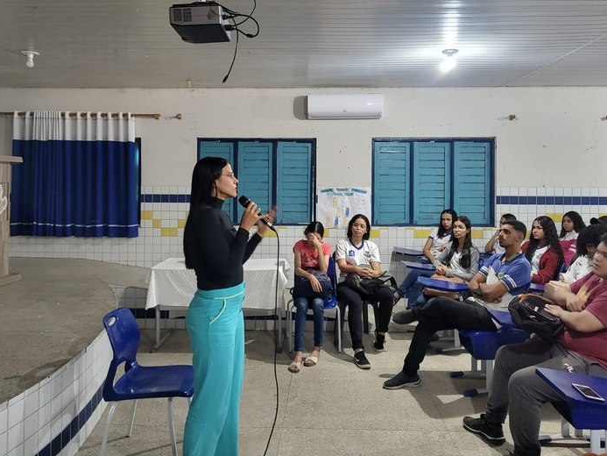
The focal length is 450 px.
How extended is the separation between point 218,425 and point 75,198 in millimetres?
4591

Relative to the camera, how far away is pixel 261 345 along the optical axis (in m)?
4.36

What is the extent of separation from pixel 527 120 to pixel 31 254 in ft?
21.2

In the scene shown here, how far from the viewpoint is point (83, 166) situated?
557cm

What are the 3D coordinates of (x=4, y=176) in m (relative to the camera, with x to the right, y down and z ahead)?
(-2.34, -0.40, 3.54)

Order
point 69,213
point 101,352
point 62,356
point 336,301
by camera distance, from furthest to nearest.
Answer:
point 69,213, point 336,301, point 101,352, point 62,356

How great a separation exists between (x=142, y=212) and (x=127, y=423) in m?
3.46

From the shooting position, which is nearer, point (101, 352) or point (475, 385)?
point (101, 352)

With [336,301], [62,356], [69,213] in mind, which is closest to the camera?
[62,356]

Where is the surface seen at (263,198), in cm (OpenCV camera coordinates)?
(-51, -37, 569)

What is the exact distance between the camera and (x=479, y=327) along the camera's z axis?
2.98 meters

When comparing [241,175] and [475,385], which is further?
[241,175]

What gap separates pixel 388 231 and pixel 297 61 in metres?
2.32

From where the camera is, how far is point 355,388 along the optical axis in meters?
3.33

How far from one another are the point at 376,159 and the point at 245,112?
5.70ft

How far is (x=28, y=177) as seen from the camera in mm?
5593

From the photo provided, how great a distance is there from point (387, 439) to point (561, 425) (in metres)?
1.10

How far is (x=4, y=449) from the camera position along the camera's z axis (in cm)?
171

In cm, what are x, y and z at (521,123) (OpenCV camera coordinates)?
(270, -129, 551)

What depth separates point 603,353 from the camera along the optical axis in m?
2.18

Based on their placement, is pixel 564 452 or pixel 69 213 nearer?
pixel 564 452

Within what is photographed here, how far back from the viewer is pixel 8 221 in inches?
142

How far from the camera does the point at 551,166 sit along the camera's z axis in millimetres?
5525
